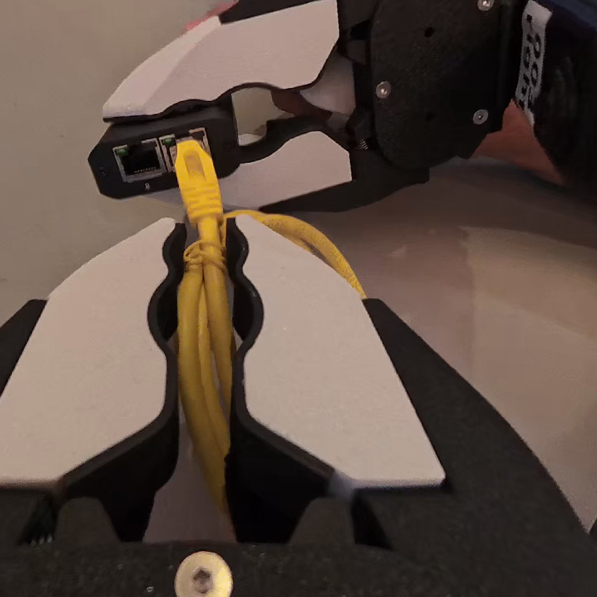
> From the viewpoint of this shot, is the small black switch at pixel column 136, row 167 under 7.1 cm away? Reply YES or NO.
NO.
> How much is the distance from the spot at pixel column 446, row 90 to the small black switch at pixel column 136, row 167? Roughly is fine.
Approx. 12 cm.
> Which is the far one, the spot at pixel column 528, row 329 or the spot at pixel column 380, row 487?
The spot at pixel column 528, row 329.
> What is the distance between the camera and the spot at pixel column 252, row 377? Roughly is fine.
Approx. 8 cm.
> Tell me if the spot at pixel column 258, row 462 is nearer to the camera than 4 cm. Reply YES or NO.
NO.
> What is the depth value of the spot at pixel column 446, row 90? Roughly is fine.
Approx. 18 cm.
> Give the depth of the spot at pixel column 211, row 443 relative to the camera. Roughly is fine.
Approx. 11 cm.
> I'd like to know the distance between the spot at pixel column 380, row 487 and the spot at pixel column 528, row 329. Roughly is fine.
Approx. 24 cm.
